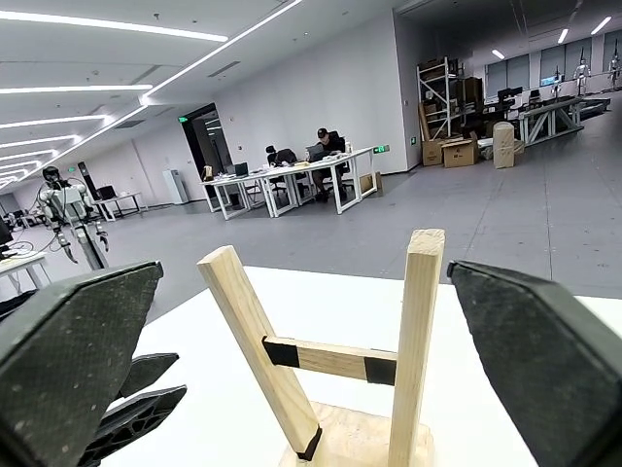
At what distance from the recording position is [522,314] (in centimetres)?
6.5

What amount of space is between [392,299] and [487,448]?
11.19 inches

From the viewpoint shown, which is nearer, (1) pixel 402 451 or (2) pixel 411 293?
(2) pixel 411 293

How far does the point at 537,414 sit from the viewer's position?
60mm

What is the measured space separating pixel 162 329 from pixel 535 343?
28.31 inches

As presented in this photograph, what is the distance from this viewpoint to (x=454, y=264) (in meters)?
0.096

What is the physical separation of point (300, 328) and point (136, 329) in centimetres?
46.9

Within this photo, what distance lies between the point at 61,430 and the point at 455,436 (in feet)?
1.149

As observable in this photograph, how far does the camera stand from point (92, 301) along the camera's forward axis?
0.221ft

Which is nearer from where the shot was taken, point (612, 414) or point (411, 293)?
point (612, 414)

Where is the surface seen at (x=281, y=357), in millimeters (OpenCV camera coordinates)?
(-19, 80, 225)

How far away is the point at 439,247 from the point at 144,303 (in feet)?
0.389

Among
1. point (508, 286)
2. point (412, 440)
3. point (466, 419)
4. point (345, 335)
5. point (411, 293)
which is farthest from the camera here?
point (345, 335)

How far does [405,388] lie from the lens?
0.175m

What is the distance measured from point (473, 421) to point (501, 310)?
1.038 ft

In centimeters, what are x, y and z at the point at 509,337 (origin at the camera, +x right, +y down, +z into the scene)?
(4.7, 1.9, 6.9)

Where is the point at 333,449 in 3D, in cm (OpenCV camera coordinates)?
(2.7, 19.7, 29.7)

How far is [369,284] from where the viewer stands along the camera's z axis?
61.4 cm

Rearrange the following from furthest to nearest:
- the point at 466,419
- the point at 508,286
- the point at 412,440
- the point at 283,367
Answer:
the point at 466,419 → the point at 283,367 → the point at 412,440 → the point at 508,286

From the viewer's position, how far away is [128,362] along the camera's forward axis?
0.079 metres

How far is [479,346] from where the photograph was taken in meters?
0.081

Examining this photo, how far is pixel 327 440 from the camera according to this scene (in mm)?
311

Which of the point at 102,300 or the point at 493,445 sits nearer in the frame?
the point at 102,300
